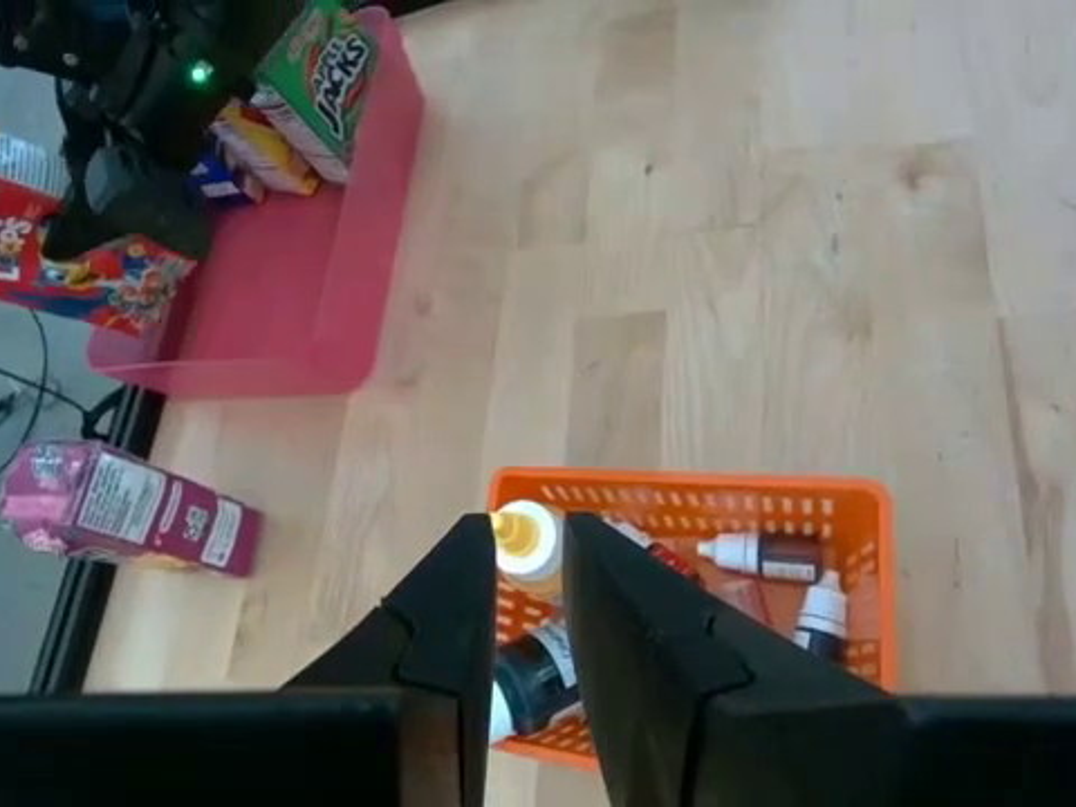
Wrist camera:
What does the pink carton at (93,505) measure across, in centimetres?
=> 5.1 centimetres.
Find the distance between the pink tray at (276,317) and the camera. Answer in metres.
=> 0.499 metres.
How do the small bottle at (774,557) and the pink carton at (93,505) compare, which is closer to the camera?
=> The small bottle.
